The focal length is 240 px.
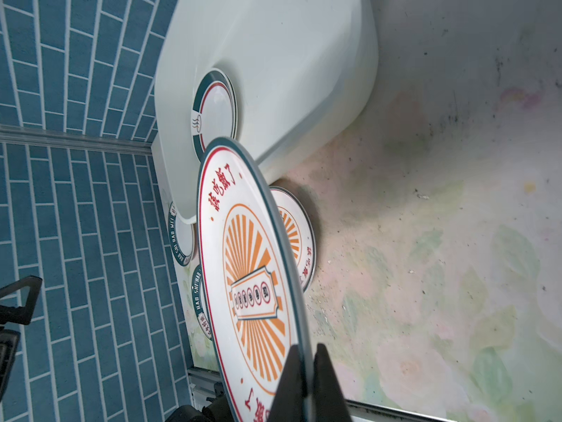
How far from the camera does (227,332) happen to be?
0.198 metres

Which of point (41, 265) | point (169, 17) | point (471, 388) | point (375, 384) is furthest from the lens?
point (41, 265)

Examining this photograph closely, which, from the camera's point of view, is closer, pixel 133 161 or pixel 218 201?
pixel 218 201

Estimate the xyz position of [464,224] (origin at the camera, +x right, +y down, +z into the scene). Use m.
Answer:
(0.178, 0.013, 0.212)

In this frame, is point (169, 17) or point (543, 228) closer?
point (543, 228)

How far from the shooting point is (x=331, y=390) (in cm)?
6.6

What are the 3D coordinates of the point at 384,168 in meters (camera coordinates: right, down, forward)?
(0.122, -0.046, 0.268)

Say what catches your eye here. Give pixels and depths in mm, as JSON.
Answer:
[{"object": "sunburst plate", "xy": [250, 278], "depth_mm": 159}]

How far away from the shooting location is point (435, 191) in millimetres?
229

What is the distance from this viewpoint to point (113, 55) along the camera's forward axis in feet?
1.956

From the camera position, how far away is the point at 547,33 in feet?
0.551

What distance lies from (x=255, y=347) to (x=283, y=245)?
0.102 metres

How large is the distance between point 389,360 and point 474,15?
346mm

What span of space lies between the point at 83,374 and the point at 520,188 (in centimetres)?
94.9

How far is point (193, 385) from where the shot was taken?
2.503 feet

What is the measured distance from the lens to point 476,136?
0.665 ft

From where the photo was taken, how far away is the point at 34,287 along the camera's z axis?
1.159 feet

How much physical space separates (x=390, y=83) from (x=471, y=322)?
24.6cm
